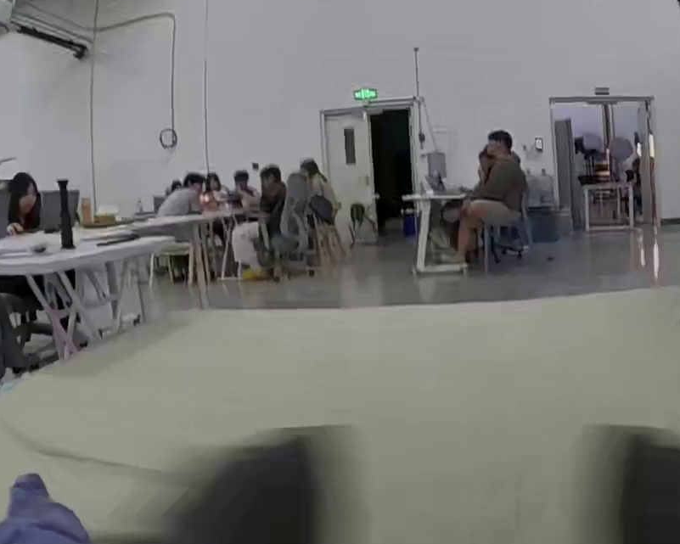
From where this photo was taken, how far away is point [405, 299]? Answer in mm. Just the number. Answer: 3684
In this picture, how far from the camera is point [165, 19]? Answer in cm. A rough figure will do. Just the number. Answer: 744
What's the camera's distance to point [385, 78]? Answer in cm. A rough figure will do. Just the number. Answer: 685
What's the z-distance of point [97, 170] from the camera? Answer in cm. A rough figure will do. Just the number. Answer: 814
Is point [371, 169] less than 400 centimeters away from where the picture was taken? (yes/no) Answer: no
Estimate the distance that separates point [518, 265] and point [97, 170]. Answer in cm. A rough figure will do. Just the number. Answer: 736
